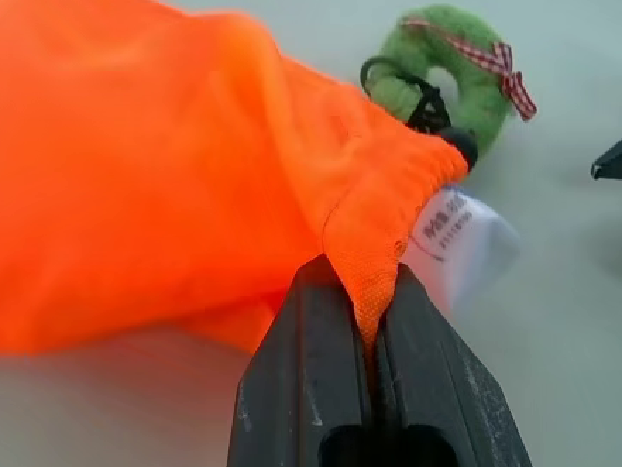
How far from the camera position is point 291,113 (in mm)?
117

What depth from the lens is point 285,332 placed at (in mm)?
71

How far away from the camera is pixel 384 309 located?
0.242 ft

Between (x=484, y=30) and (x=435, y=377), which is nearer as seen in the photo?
(x=435, y=377)

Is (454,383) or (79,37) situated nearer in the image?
(454,383)

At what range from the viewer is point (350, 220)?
0.083 meters

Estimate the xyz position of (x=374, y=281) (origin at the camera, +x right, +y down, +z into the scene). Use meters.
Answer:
(0.009, 0.006, 0.075)

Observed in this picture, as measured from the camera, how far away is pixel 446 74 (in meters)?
0.233

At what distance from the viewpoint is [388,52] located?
0.226 metres

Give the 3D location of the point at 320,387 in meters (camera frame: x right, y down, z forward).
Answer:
(0.001, 0.018, 0.064)

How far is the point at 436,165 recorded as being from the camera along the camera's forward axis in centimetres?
10.6

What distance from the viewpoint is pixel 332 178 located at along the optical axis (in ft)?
0.306

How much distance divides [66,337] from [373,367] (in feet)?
0.300

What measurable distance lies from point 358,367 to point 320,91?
0.077 metres

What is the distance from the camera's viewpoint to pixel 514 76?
214 millimetres

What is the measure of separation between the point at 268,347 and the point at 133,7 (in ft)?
0.537

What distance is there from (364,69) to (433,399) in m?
0.187

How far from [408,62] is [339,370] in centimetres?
18.2

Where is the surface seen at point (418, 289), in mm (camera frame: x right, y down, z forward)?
(15, 8, 76)
